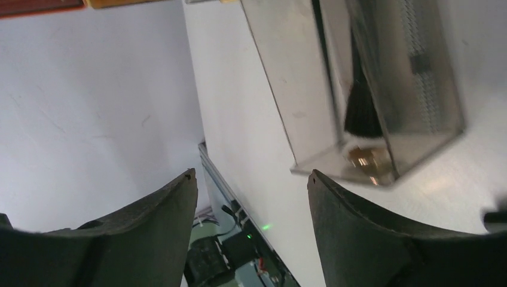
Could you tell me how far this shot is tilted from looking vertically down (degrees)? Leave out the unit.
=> 67
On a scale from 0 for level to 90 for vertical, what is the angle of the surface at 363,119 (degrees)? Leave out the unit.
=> 6
